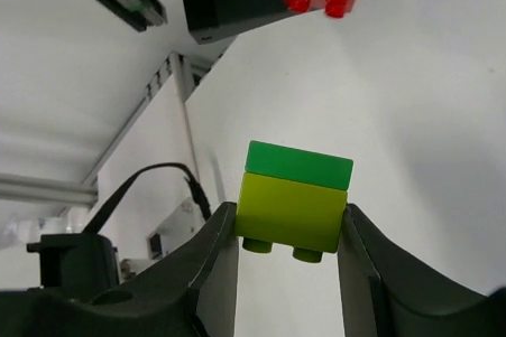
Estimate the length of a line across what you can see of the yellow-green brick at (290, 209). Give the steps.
Physical span: about 1.9 cm
Opposite edges: (284, 243), (296, 181)
Span in pixels = sqrt((296 - 284)^2 + (243 - 181)^2) = 63 px
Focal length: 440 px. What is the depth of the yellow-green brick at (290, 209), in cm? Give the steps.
Distance from the camera = focal length * physical span / span in pixels = 440 * 1.9 / 63 = 13.3 cm
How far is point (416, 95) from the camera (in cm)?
33.0
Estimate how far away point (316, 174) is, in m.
0.130
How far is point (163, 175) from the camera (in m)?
0.582
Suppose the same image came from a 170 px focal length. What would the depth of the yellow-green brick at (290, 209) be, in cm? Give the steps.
Distance from the camera = focal length * physical span / span in pixels = 170 * 1.9 / 63 = 5.1 cm
